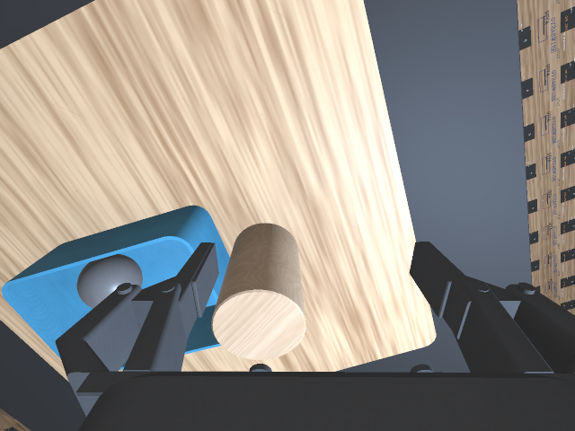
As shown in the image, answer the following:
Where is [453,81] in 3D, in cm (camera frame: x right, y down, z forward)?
(11.1, -9.0, 18.6)

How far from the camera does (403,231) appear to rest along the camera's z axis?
9.09 inches

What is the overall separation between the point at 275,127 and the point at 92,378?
0.167m

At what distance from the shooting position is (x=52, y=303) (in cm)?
21.8

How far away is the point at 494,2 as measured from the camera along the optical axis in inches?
6.63

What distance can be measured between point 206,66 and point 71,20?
3.17 inches

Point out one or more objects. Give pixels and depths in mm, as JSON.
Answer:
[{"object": "cylinder", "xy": [260, 295], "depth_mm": 151}, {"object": "tray", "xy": [157, 263], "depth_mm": 235}, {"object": "ball", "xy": [107, 277], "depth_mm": 197}]

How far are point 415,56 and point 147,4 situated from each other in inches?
6.55

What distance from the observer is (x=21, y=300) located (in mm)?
197

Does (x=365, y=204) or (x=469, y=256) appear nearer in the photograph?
(x=365, y=204)

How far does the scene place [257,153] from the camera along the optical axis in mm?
201

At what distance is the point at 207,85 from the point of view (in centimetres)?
18.2

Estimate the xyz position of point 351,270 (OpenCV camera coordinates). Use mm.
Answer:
(57, 49, 246)

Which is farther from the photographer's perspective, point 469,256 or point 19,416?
point 19,416

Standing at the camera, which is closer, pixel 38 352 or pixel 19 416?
pixel 38 352

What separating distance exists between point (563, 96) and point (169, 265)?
4.389 feet

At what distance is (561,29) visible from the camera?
0.867 meters

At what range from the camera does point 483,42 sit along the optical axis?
0.581 feet
